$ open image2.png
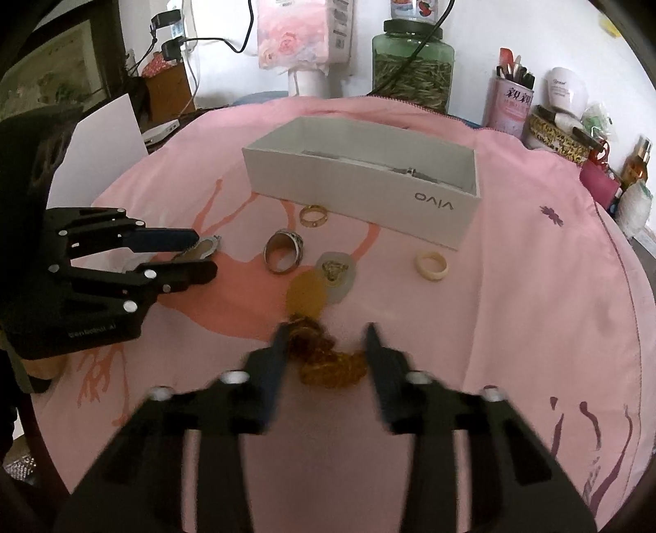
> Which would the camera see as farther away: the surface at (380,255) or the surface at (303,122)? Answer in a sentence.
The surface at (303,122) is farther.
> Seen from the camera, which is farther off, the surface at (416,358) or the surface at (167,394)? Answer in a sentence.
The surface at (416,358) is the farther one.
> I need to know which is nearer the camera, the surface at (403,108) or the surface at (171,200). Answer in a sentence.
The surface at (171,200) is nearer.
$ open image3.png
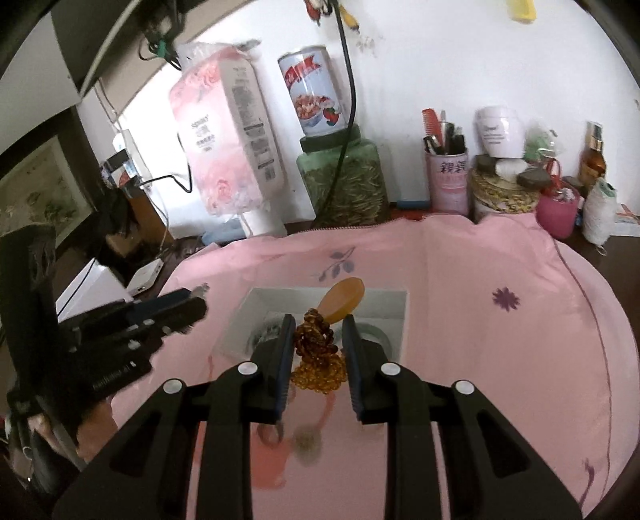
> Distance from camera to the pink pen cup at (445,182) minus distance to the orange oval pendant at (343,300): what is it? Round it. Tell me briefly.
Close to 0.16 meters.
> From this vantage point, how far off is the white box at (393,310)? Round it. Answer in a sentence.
The camera is 0.24 meters from the white box at (393,310).
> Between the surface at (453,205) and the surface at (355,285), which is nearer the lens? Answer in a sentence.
It looks like the surface at (355,285) is nearer.
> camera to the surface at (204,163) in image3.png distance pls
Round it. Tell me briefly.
0.35 meters or so.
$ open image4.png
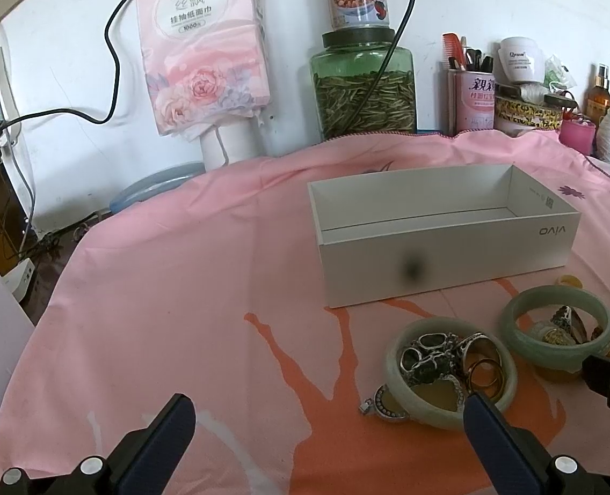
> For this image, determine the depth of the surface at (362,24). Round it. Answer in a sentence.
It's about 0.30 meters away.
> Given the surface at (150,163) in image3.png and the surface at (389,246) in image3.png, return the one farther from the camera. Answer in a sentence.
I think the surface at (150,163) in image3.png.
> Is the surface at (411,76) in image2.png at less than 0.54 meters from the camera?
Yes
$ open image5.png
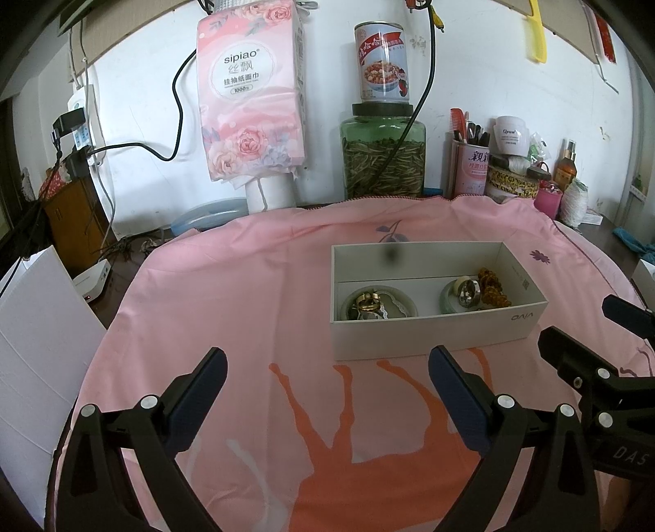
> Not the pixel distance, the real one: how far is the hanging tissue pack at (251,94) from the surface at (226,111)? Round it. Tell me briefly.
0.04 meters
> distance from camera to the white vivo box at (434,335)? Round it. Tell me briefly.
0.17 meters from the camera.
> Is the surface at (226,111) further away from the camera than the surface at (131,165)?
No
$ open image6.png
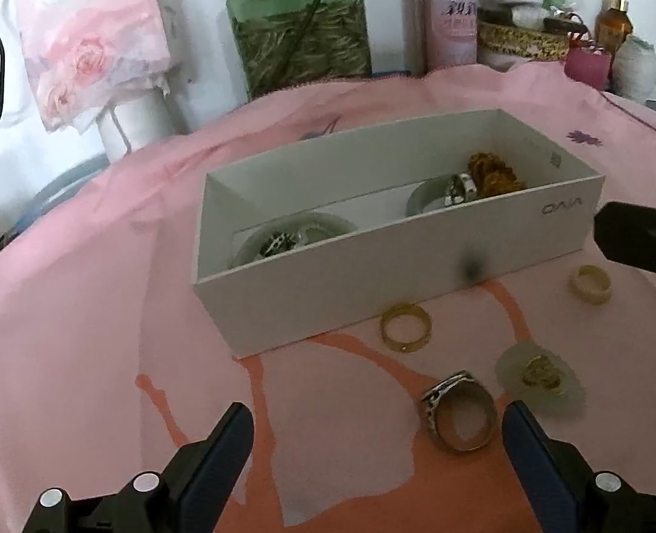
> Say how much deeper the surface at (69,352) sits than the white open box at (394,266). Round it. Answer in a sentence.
The surface at (69,352) is farther by 0.04 meters.
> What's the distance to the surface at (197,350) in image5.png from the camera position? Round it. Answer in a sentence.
It's roughly 0.20 meters from the lens.
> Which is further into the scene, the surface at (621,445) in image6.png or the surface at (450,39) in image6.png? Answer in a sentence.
It's the surface at (450,39) in image6.png.
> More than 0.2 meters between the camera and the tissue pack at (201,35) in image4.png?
Yes
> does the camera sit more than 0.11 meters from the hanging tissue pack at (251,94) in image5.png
Yes
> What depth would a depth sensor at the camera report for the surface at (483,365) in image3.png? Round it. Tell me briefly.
0.17 meters from the camera.
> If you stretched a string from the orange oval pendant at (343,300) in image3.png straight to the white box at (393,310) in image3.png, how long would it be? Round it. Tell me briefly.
Roughly 0.13 meters.
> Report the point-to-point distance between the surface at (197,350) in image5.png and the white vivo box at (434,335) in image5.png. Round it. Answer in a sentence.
It comes to 0.20 meters.
